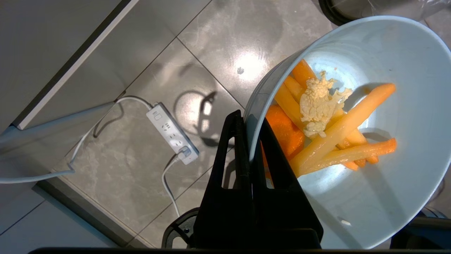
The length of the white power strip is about 21 cm.
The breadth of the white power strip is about 6 cm.
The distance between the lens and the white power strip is 72 cm.
